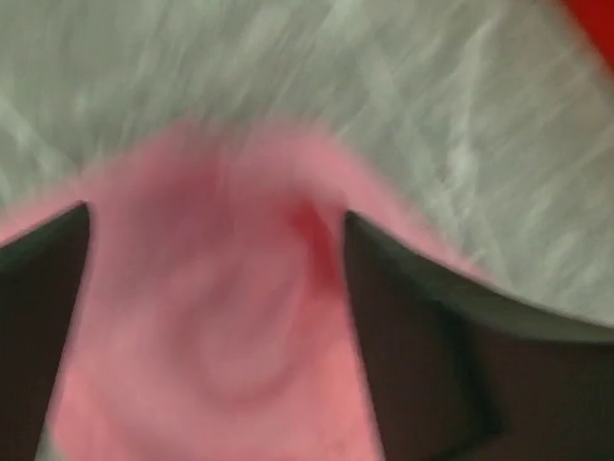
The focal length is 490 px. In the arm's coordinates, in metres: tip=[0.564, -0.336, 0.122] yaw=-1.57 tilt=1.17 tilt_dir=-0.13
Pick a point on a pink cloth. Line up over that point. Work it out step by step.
Pink cloth: pixel (209, 353)
Spot straight below the gripper: (172, 246)
Offset right in the image ≈ 0.020 m
Offset up in the image ≈ -0.048 m
Image right, in the arm's axes = (cos(yaw), sin(yaw)) = (cos(-1.57), sin(-1.57)) = (0.001, -1.000)
Image up, in the arm's axes = (-sin(yaw), cos(yaw)) = (1.000, 0.001)
Move = offset right × image right + offset up × image up = 0.020 × (0.001, -1.000) + (-0.048) × (1.000, 0.001) = (-0.048, -0.020) m
Goal = tip + move = (0.564, -0.336) + (-0.048, -0.020) = (0.516, -0.356) m
Distance to move = √((-0.048)² + (-0.020)²) = 0.052 m
Lined up to begin with (within 0.02 m)? 0.052 ≥ 0.02, so no
